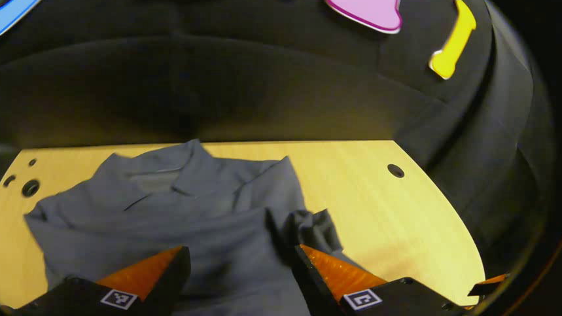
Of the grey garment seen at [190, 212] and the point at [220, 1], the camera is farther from the grey garment seen at [190, 212].
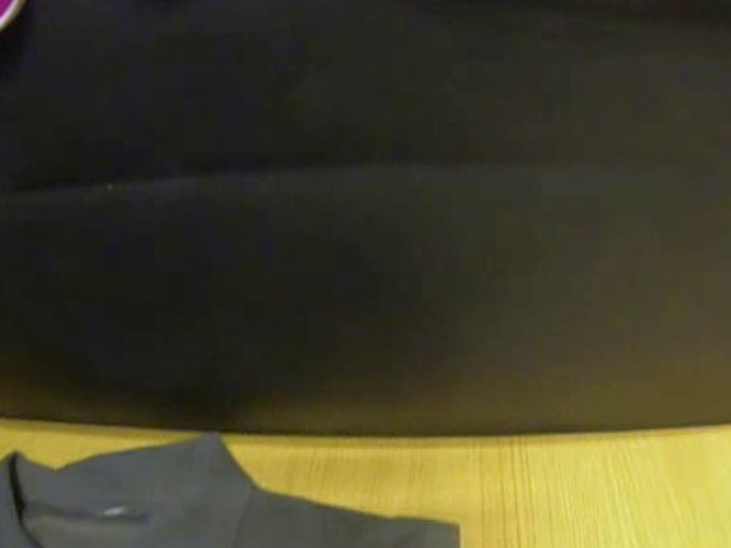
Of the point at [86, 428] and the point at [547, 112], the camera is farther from the point at [86, 428].
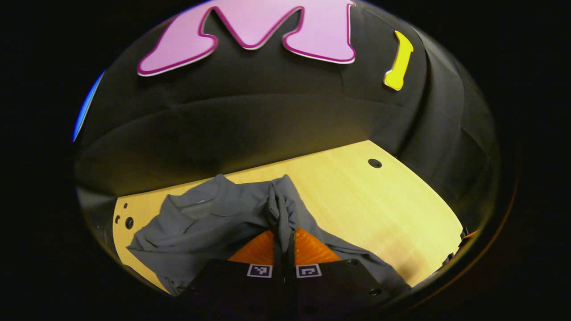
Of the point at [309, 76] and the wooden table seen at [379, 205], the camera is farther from the wooden table seen at [379, 205].
